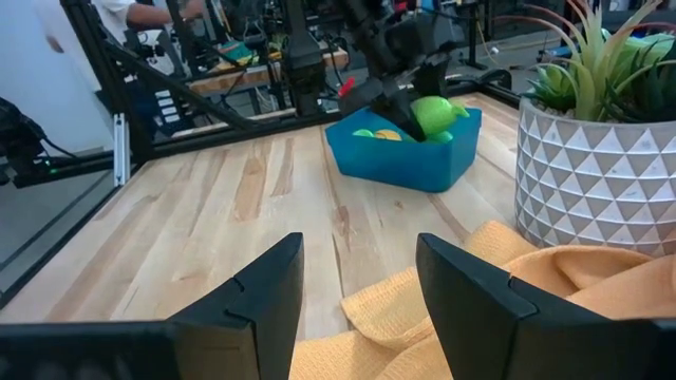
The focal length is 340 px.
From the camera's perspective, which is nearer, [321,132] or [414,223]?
[414,223]

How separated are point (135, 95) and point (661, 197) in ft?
2.64

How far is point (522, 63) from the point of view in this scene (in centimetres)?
405.5

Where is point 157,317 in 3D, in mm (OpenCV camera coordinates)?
(-165, 118, 315)

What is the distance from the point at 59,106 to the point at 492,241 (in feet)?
14.41

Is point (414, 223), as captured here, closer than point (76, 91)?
Yes

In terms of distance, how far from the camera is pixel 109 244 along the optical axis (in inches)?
17.58

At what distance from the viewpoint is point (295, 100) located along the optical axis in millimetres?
725

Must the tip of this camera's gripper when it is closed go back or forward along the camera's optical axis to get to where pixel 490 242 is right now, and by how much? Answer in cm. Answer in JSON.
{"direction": "forward", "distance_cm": 15.1}

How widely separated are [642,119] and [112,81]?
0.78 m

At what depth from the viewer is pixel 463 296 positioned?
82 millimetres

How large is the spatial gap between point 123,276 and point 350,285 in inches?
10.24

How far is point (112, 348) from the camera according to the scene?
3.6 cm

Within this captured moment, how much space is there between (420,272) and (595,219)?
208 millimetres

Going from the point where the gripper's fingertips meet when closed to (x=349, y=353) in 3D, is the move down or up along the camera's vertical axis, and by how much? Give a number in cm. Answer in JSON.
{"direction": "down", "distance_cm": 9.6}

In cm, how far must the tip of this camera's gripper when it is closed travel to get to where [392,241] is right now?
25.1

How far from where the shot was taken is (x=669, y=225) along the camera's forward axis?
23.0 cm

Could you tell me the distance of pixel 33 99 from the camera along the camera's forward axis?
3.34 meters

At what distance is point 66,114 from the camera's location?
11.398ft

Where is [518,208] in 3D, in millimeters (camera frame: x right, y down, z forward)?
(169, 18, 319)

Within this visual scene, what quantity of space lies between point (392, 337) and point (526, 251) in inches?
4.89

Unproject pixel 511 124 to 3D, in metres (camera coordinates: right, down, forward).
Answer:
(0.285, -0.106, 0.555)

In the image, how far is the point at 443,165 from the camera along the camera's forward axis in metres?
0.39

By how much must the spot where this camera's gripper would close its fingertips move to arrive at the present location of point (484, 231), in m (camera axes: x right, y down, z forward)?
(0.106, 0.015, 0.161)

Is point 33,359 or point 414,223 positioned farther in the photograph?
point 414,223

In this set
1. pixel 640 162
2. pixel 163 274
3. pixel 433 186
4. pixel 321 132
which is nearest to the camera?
pixel 640 162

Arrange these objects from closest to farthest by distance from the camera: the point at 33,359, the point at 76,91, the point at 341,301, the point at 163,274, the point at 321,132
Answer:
the point at 33,359 < the point at 341,301 < the point at 163,274 < the point at 321,132 < the point at 76,91
